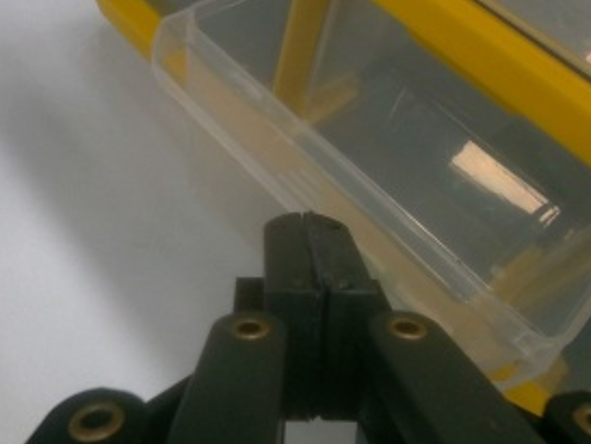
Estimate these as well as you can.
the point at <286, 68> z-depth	7.0 inches.
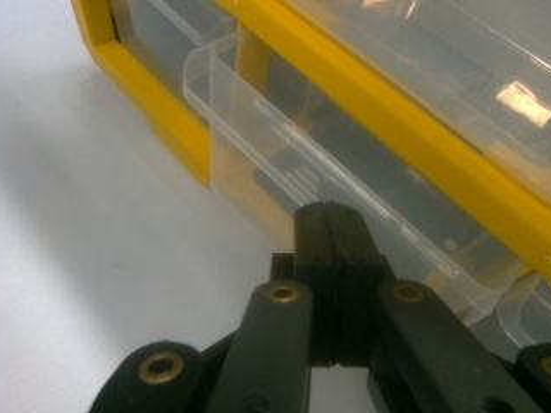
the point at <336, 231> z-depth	3.6 inches.
